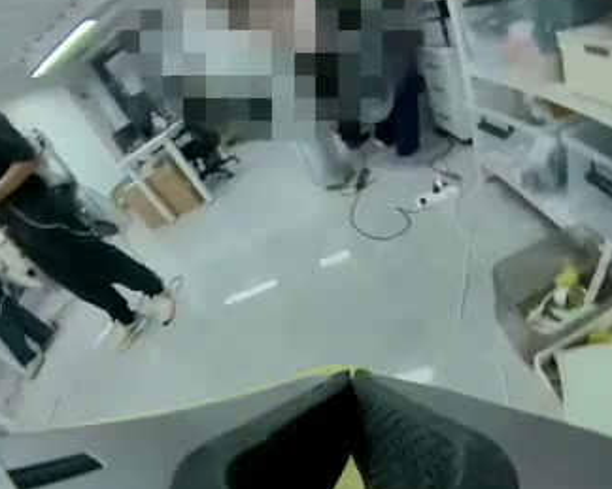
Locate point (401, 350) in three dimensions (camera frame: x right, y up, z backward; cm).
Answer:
(31.0, -35.8, -88.6)

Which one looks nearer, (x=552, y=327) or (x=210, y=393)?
(x=552, y=327)

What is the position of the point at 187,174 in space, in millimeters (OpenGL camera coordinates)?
(-1080, 623, -2524)

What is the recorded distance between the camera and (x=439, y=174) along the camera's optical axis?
1469 millimetres

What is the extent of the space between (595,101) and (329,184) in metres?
1.534

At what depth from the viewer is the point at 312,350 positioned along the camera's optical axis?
3.474 ft

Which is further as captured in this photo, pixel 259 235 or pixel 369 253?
pixel 259 235

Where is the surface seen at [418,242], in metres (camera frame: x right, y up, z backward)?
(0.492, 0.007, -1.189)

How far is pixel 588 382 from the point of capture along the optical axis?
0.421 meters

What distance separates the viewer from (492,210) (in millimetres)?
1104

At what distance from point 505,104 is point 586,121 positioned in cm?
45.3

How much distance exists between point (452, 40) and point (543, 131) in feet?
3.145

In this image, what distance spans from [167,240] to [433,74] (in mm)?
2527

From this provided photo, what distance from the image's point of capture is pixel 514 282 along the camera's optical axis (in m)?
0.726

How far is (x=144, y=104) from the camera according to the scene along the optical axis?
2727 millimetres

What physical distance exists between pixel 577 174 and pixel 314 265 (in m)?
1.140

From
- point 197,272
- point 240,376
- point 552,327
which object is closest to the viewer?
point 552,327

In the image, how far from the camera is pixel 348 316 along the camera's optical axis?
109.3cm

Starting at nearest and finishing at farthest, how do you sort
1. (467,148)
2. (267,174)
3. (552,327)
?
1. (552,327)
2. (467,148)
3. (267,174)

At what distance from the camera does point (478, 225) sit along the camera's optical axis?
1.082 metres

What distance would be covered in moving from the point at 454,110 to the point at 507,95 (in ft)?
1.777

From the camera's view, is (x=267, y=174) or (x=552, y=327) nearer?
(x=552, y=327)

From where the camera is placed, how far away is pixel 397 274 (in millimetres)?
1119
